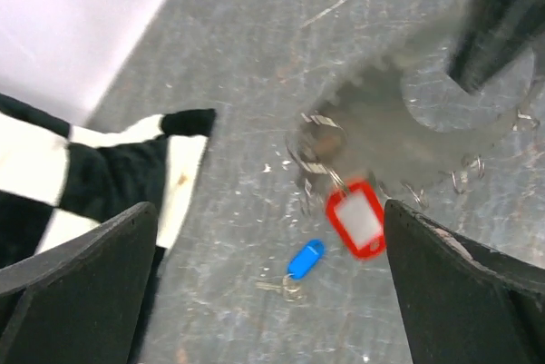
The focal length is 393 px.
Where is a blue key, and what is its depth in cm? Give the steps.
Pixel: (306, 259)
Opposite edges: (289, 277), (322, 241)
Size in the image = √((322 - 289)² + (277 - 241)²) = 49 px
Physical size ≈ 5.0 cm
Depth = focal length · physical size / size in the image = 393 · 5.0 / 49 = 40.1 cm
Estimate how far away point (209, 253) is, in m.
0.462
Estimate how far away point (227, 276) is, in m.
0.441
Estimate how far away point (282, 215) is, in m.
0.443
